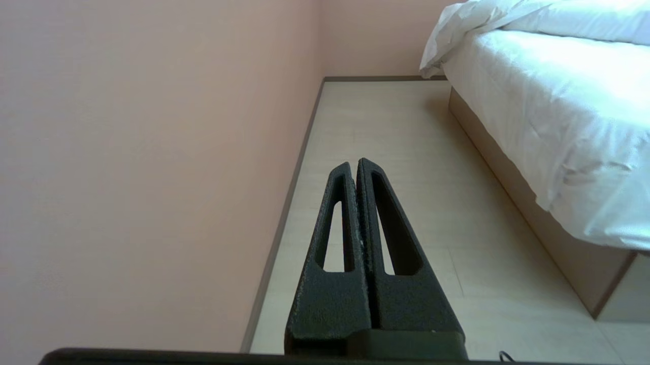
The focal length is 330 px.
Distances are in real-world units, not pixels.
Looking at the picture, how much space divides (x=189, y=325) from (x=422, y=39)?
263.1 cm

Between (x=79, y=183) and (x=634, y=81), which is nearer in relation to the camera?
(x=79, y=183)

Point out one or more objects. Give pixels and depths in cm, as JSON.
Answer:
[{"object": "pink wall", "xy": [152, 152], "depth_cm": 42.0}, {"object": "floor", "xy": [406, 167], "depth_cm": 154.2}]

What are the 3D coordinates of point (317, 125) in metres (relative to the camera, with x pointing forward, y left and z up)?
(1.985, 0.056, 0.378)

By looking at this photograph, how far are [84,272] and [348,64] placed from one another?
2.644 m

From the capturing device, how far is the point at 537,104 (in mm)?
786

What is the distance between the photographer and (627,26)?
942 millimetres

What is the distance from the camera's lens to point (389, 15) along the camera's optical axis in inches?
96.72

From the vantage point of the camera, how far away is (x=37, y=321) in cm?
26.4

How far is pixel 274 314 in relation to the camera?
90.4 centimetres

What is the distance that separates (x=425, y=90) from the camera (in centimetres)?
249.3

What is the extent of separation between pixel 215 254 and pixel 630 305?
987 millimetres

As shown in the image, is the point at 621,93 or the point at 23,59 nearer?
the point at 23,59

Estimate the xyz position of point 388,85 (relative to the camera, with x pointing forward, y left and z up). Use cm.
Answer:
(263.6, -49.9, 82.1)

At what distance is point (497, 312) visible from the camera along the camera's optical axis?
2.873ft

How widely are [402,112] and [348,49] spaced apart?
83.1 centimetres

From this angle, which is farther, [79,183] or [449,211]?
[449,211]

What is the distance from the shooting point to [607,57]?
827 millimetres
